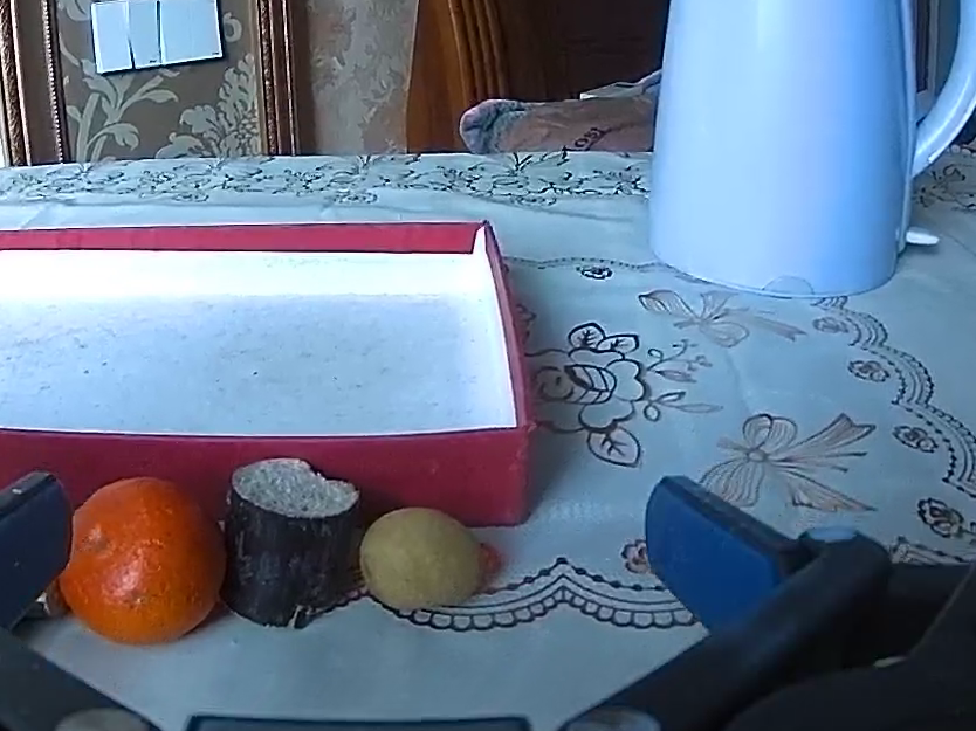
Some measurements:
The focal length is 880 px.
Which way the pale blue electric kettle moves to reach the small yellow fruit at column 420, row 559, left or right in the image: left.
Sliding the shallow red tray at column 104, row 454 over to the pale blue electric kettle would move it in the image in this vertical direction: up.
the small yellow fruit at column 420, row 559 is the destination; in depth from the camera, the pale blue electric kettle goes closer
